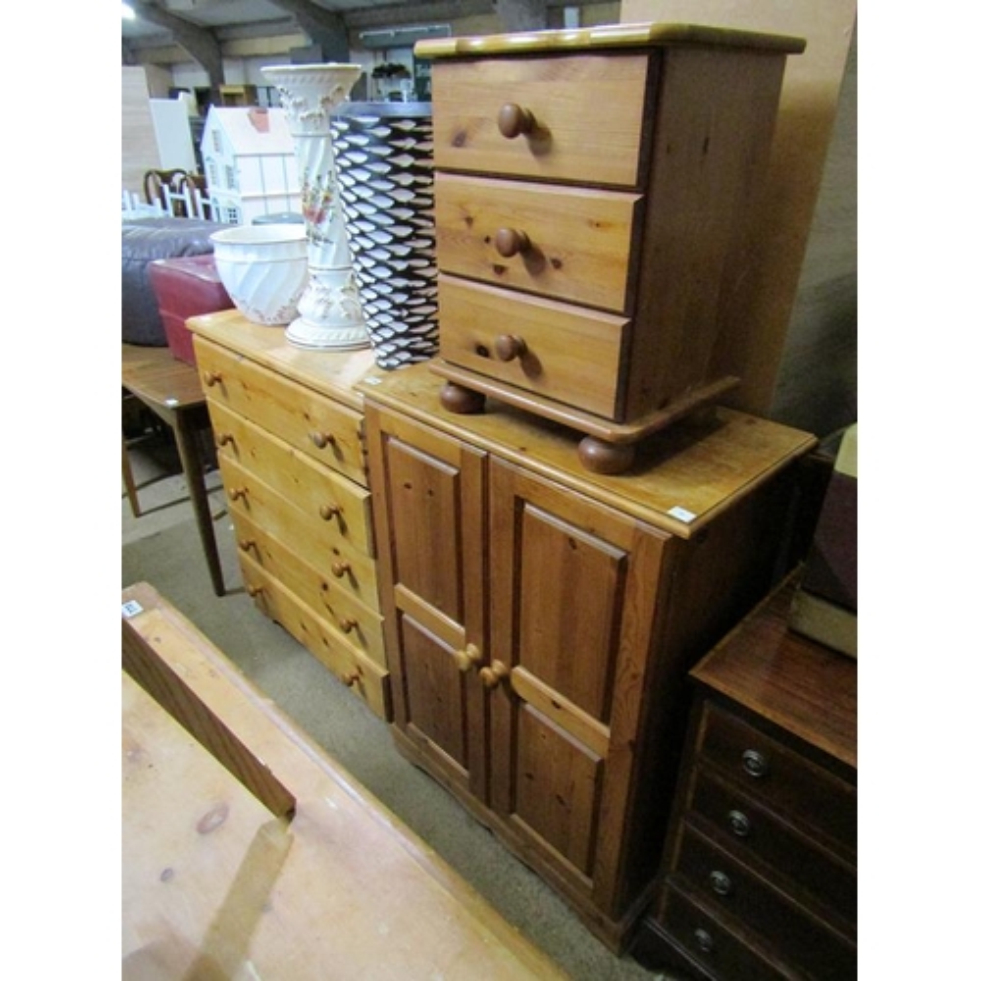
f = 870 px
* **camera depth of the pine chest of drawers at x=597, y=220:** 1.115 m.
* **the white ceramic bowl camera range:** 1.854 m.
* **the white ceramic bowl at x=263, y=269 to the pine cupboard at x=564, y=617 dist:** 1.025 m.
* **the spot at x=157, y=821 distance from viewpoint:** 1.133 m.
